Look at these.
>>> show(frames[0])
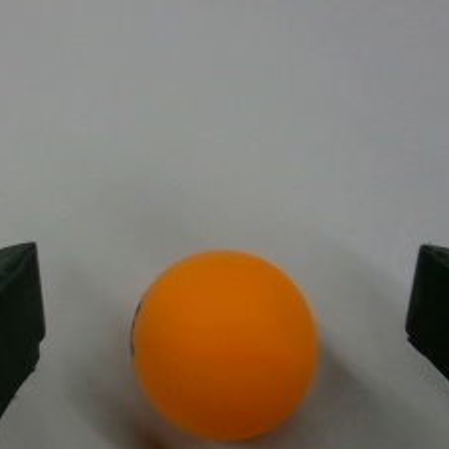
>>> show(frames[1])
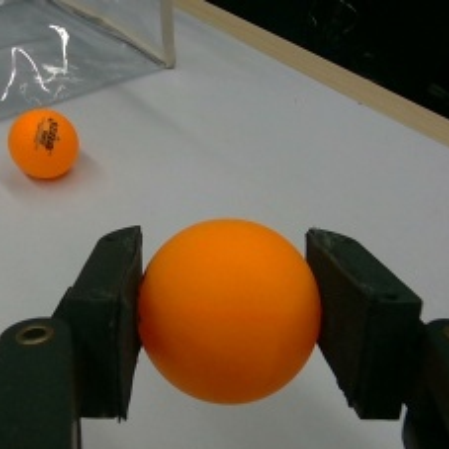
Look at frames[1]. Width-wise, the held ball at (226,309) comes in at 36 mm.
